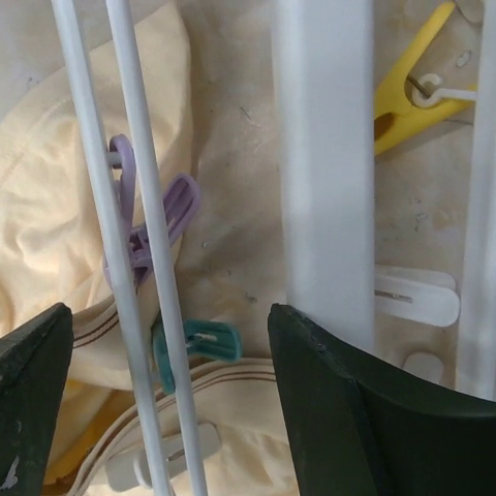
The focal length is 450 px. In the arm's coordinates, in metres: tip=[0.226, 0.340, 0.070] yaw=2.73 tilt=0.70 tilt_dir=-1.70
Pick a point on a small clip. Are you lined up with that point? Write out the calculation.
Small clip: at (213, 343)
Going straight down, the gripper lands at: (203, 272)
Error right in the image: about 0.008 m
Error up in the image: about -0.027 m
Image right, in the arm's axes = (cos(yaw), sin(yaw)) = (cos(2.73), sin(2.73)) = (-0.916, 0.400)
Image up, in the arm's axes = (-sin(yaw), cos(yaw)) = (-0.400, -0.916)
Move = error right * image right + error up * image up = 0.008 * (-0.916, 0.400) + (-0.027) * (-0.400, -0.916) = (0.003, 0.028) m
Goal = tip + move = (0.226, 0.340) + (0.003, 0.028) = (0.229, 0.368) m
Distance to move = sqrt(0.003^2 + 0.028^2) = 0.028 m
Lined up (within 0.02 m)? 0.028 >= 0.02, so no
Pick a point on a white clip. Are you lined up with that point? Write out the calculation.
White clip: at (128, 475)
Going straight down, the gripper lands at: (203, 272)
Error right in the image: about -0.026 m
Error up in the image: about -0.087 m
Image right, in the arm's axes = (cos(yaw), sin(yaw)) = (cos(2.73), sin(2.73)) = (-0.916, 0.400)
Image up, in the arm's axes = (-sin(yaw), cos(yaw)) = (-0.400, -0.916)
Move = error right * image right + error up * image up = -0.026 * (-0.916, 0.400) + (-0.087) * (-0.400, -0.916) = (0.059, 0.069) m
Goal = tip + move = (0.226, 0.340) + (0.059, 0.069) = (0.285, 0.409) m
Distance to move = sqrt(0.059^2 + 0.069^2) = 0.091 m
Lined up (within 0.02 m)? 0.091 >= 0.02, so no
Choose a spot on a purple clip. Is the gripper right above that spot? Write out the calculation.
Purple clip: at (183, 190)
Going straight down, the gripper lands at: (203, 272)
Error right in the image: about -0.002 m
Error up in the image: about 0.039 m
Image right, in the arm's axes = (cos(yaw), sin(yaw)) = (cos(2.73), sin(2.73)) = (-0.916, 0.400)
Image up, in the arm's axes = (-sin(yaw), cos(yaw)) = (-0.400, -0.916)
Move = error right * image right + error up * image up = -0.002 * (-0.916, 0.400) + 0.039 * (-0.400, -0.916) = (-0.014, -0.037) m
Goal = tip + move = (0.226, 0.340) + (-0.014, -0.037) = (0.212, 0.303) m
Distance to move = sqrt((-0.014)^2 + (-0.037)^2) = 0.040 m
Lined up (within 0.02 m)? 0.040 >= 0.02, so no
